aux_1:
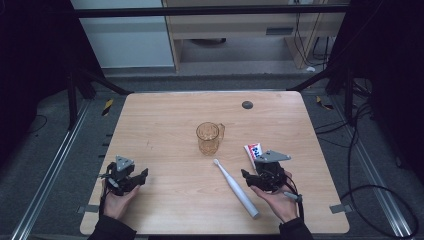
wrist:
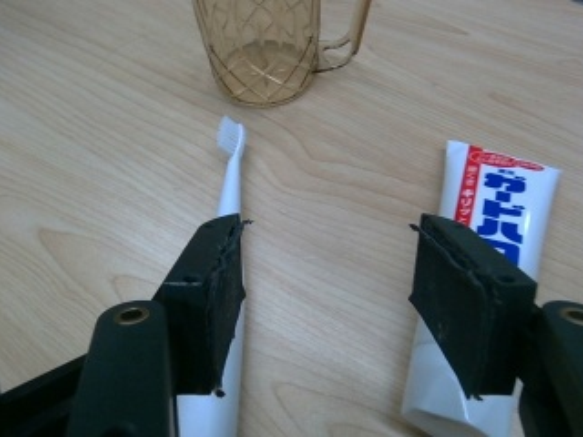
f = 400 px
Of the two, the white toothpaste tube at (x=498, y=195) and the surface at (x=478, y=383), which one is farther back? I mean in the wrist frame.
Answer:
As for the white toothpaste tube at (x=498, y=195) and the surface at (x=478, y=383), the farther away is the white toothpaste tube at (x=498, y=195).
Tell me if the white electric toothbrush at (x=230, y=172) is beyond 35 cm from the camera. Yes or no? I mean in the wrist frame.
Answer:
no
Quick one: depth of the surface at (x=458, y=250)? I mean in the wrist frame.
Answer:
The surface at (x=458, y=250) is at a depth of 8.3 cm.
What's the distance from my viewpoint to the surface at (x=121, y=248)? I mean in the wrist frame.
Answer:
From where the picture was taken, the surface at (x=121, y=248) is about 21.1 cm away.
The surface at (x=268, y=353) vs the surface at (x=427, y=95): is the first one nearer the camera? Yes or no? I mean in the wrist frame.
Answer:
yes
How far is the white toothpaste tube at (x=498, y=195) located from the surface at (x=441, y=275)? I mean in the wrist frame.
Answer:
distance from the white toothpaste tube at (x=498, y=195) to the surface at (x=441, y=275) is roughly 12.7 cm
